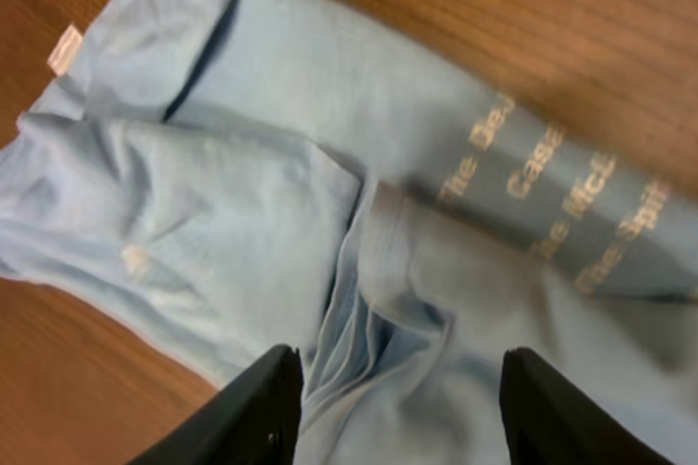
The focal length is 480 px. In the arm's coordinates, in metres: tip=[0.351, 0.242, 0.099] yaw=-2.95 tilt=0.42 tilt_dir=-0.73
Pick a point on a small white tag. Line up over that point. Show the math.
Small white tag: at (69, 43)
Spot straight below the gripper: (449, 287)
Offset right in the picture: about -0.211 m
Offset up in the picture: about 0.096 m
Picture right, in the arm's axes = (cos(yaw), sin(yaw)) = (cos(-2.95), sin(-2.95)) = (-0.982, -0.190)
Picture up, in the arm's axes = (-sin(yaw), cos(yaw)) = (0.190, -0.982)
Move = offset right * picture right + offset up * picture up = -0.211 * (-0.982, -0.190) + 0.096 * (0.190, -0.982) = (0.225, -0.054) m
Goal = tip + move = (0.351, 0.242) + (0.225, -0.054) = (0.576, 0.188) m
Distance to move = sqrt(0.225^2 + (-0.054)^2) = 0.231 m
Already lined up (within 0.02 m)? 0.231 >= 0.02, so no
